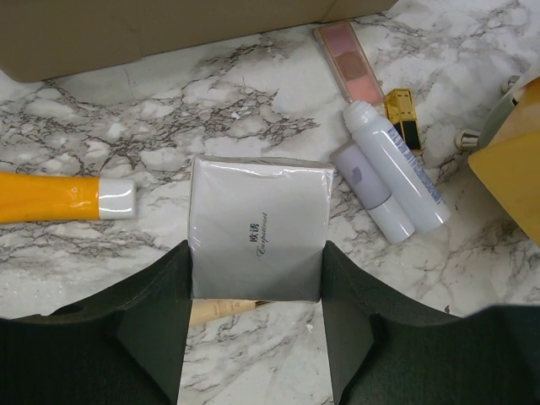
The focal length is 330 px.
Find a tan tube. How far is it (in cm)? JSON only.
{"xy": [224, 310], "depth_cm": 28.8}
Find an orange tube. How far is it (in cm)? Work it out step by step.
Pixel: (51, 196)
Edges: (67, 176), (67, 219)
Apparent size = 219 - 176 = 43 px
Physical size ≈ 3.5 cm
Distance from the camera = focal length * physical size / apparent size = 330 * 3.5 / 43 = 26.9 cm
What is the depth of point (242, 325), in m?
0.308
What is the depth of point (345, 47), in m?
0.376
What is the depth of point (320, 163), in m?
0.146
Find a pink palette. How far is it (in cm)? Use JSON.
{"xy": [350, 67], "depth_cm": 37.4}
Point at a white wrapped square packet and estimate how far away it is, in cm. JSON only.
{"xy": [257, 224], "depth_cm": 13.2}
